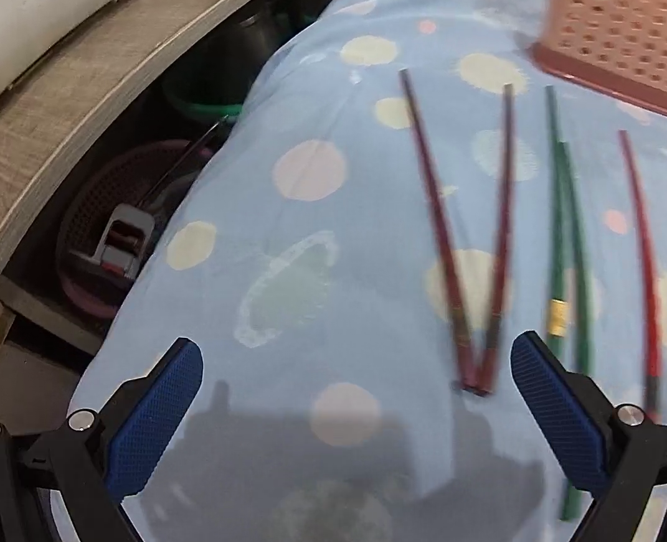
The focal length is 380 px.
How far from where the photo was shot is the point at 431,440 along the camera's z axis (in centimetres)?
15.2

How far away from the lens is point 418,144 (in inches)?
9.22

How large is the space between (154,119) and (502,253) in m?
0.61

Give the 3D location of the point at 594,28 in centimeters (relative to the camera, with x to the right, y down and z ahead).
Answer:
(21.5, -19.3, 21.3)

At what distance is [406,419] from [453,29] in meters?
0.34

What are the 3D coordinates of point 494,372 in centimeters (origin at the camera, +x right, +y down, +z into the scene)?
(7.4, 4.9, 16.4)

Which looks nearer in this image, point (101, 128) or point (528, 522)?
point (528, 522)

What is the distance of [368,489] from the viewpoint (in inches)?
5.66

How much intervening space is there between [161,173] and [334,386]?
488 mm

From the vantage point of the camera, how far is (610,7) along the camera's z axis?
0.19 metres

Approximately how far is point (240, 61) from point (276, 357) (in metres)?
0.51

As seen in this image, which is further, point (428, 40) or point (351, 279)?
point (428, 40)

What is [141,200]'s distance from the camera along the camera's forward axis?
0.53m

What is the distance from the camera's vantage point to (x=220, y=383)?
0.560ft

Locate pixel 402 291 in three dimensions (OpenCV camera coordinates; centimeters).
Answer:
(3.4, 1.0, 18.9)

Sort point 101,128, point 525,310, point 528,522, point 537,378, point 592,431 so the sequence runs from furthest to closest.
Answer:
point 101,128, point 525,310, point 528,522, point 537,378, point 592,431

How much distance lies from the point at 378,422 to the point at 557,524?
0.10 meters

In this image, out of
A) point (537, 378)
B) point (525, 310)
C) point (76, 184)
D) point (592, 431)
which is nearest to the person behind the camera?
point (592, 431)

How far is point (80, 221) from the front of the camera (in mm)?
497

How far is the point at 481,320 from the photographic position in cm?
17.8

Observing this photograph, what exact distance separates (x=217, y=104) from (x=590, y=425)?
24.63 inches

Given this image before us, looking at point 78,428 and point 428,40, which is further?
point 428,40

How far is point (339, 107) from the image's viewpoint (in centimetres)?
25.7
